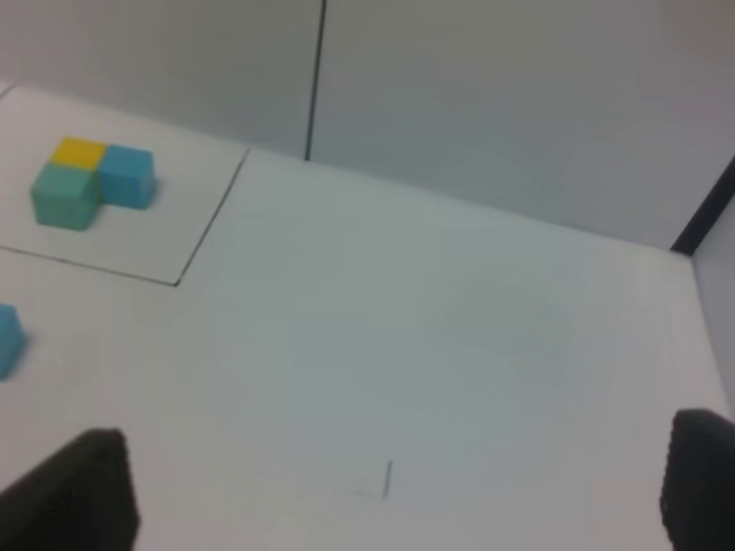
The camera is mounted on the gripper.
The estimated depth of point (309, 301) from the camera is 623 mm.
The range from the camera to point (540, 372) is 610 mm.
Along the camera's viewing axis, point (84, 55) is 731 mm out.
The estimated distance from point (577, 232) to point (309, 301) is 324 mm.
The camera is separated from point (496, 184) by 743 mm.
